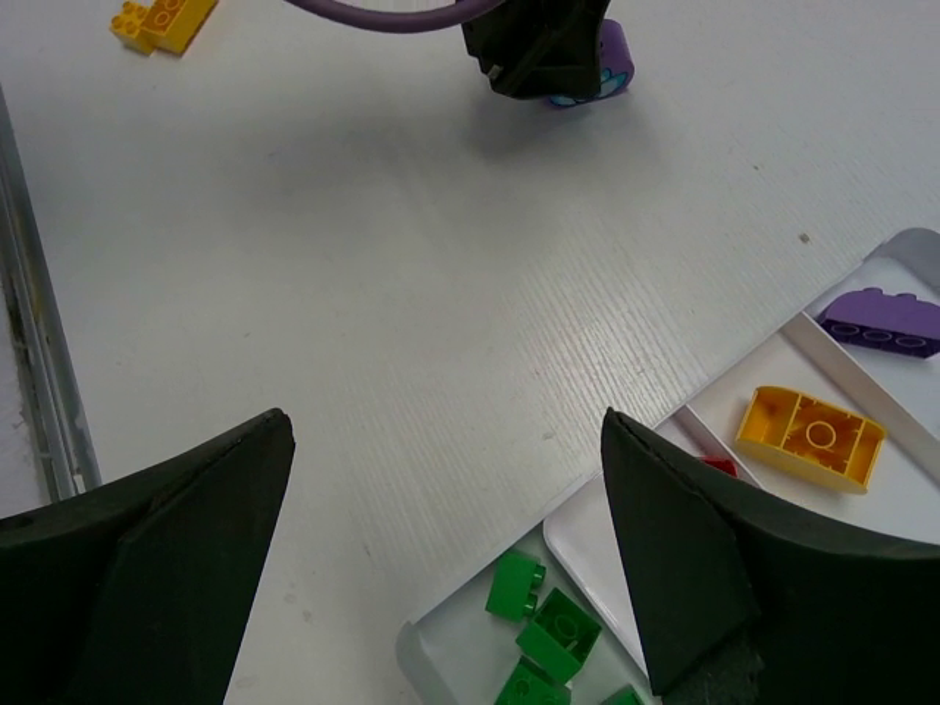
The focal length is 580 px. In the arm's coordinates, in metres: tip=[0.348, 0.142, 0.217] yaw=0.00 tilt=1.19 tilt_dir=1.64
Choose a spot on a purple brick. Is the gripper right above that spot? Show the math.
Purple brick: at (899, 323)
Spot straight below the gripper: (515, 490)
Gap right in the image ≈ 0.203 m
Gap up in the image ≈ 0.079 m
Image right, in the arm's axes = (cos(yaw), sin(yaw)) = (cos(0.00), sin(0.00)) = (1.000, 0.000)
Image up, in the arm's axes = (-sin(yaw), cos(yaw)) = (0.000, 1.000)
Move = gap right × image right + gap up × image up = 0.203 × (1.000, 0.000) + 0.079 × (0.000, 1.000) = (0.203, 0.079) m
Goal = tip + move = (0.348, 0.142) + (0.203, 0.079) = (0.551, 0.221) m
Distance to move = √(0.203² + 0.079²) = 0.218 m
Lined up (within 0.02 m)? 0.218 ≥ 0.02, so no
